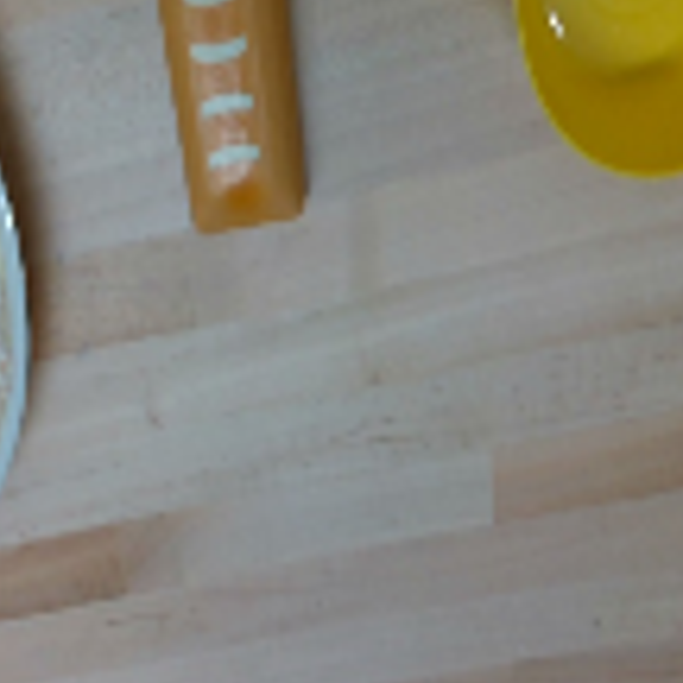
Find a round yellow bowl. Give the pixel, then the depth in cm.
(641, 53), 33 centimeters

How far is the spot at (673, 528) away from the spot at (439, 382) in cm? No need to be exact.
14 centimeters.

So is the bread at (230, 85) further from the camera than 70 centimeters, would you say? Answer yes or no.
No.

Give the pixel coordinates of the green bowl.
Green bowl not found.

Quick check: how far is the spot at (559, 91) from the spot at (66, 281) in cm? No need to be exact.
23 centimeters.

